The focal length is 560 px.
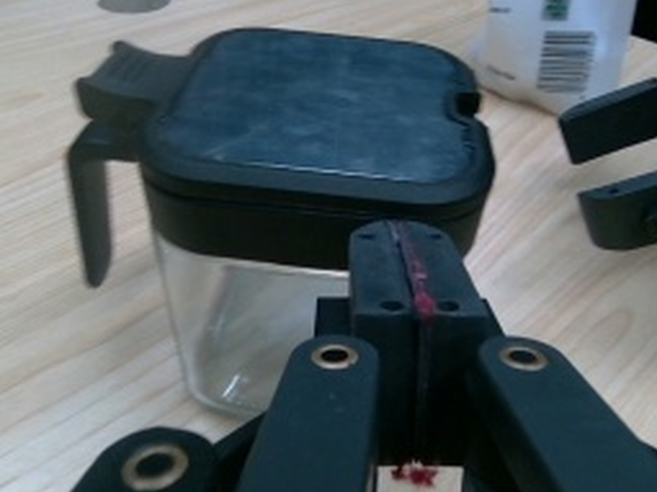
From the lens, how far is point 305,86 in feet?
0.440

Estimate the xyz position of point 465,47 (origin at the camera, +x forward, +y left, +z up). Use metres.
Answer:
(0.374, -0.092, 0.134)

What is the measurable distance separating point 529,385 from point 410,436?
2.2 centimetres

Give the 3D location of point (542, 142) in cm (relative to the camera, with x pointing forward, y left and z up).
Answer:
(28.6, -11.0, 5.3)

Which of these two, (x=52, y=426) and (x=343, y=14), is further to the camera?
(x=343, y=14)

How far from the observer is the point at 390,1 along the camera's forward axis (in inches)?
17.09

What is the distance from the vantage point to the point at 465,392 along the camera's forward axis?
7.7 centimetres

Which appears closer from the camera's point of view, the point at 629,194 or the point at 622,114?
the point at 629,194

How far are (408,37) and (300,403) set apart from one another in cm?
36.1

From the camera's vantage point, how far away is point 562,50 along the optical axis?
11.09 inches

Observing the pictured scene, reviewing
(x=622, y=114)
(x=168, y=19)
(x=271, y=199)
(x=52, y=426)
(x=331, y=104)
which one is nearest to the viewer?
(x=271, y=199)

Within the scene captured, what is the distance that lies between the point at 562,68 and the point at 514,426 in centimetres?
27.2

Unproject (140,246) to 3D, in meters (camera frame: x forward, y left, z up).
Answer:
(0.214, 0.072, 0.000)

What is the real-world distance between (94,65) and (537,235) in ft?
0.858

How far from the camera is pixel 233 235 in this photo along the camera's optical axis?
0.367 feet

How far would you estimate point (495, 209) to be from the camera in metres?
0.242

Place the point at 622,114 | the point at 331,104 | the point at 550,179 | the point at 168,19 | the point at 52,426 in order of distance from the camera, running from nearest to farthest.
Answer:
the point at 331,104
the point at 52,426
the point at 622,114
the point at 550,179
the point at 168,19

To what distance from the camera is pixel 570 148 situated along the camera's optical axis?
0.235 m

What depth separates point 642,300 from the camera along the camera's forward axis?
0.206m

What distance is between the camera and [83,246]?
15.5 centimetres

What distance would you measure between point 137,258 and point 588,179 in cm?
20.6

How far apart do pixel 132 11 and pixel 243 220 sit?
34.3 centimetres

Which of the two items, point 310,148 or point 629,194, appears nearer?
point 310,148
